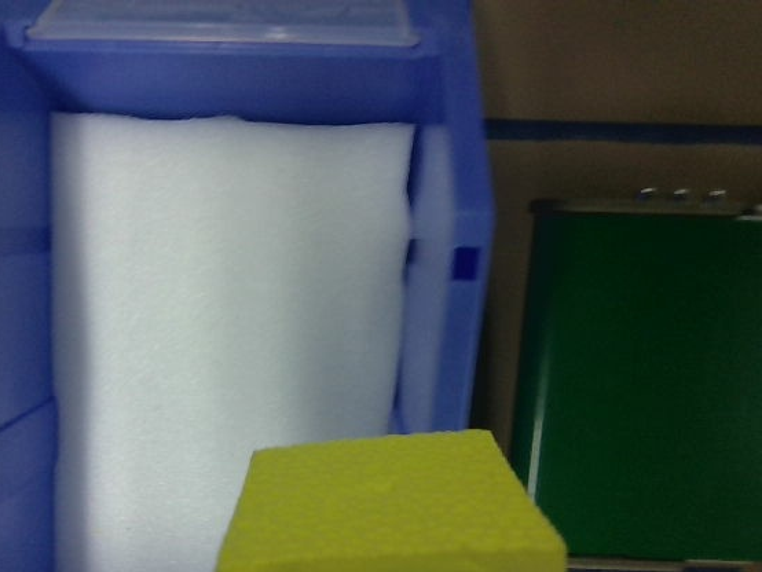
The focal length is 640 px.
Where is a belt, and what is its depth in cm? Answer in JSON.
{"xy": [637, 385], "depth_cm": 27.3}
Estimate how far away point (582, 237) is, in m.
0.265
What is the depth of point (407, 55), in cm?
26.1
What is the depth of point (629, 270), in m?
0.265
